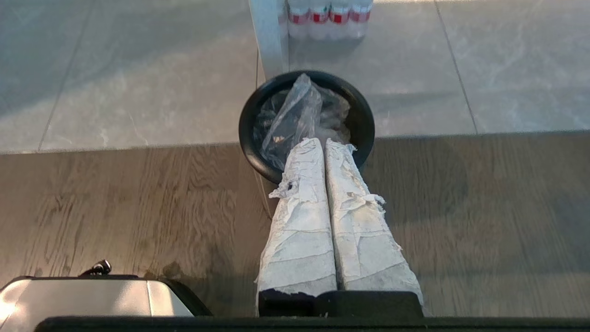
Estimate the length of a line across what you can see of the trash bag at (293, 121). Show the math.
Real span ≈ 16.8 cm
Endpoints: (254, 138), (345, 100)
Apparent span = √((345 − 254)² + (138 − 100)²) = 99 px
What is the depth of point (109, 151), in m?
0.823
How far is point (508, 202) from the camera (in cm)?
74.7
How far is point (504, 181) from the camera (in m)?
0.767
